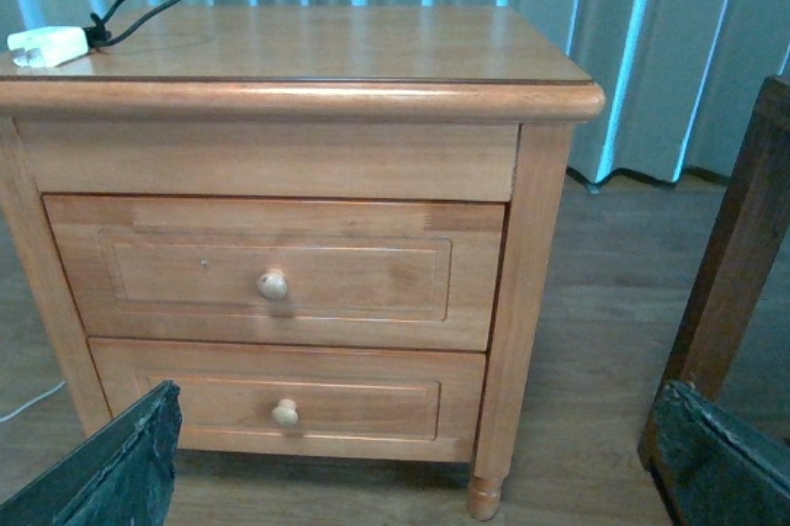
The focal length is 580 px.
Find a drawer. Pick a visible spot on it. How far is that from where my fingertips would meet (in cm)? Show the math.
Where the fingertips would meet: pixel (405, 395), depth ~ 10.0 cm
Drawer: pixel (385, 404), depth ~ 56.5 cm
Ahead = object depth - fingertip depth = 56.5 - 10.0 = 46.5 cm
Right of the fingertips ~ 1.7 cm
Down from the fingertips ~ 11.3 cm
Distance = sqrt(ahead**2 + right**2 + down**2) = sqrt(46.5**2 + 1.7**2 + 11.3**2) = 47.9 cm
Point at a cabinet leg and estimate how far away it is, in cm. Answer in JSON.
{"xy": [483, 490], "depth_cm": 63.7}
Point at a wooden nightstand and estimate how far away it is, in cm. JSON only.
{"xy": [279, 210], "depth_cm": 46.1}
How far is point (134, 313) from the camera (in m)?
0.53
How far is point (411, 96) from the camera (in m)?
0.40
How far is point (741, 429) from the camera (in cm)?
8.6
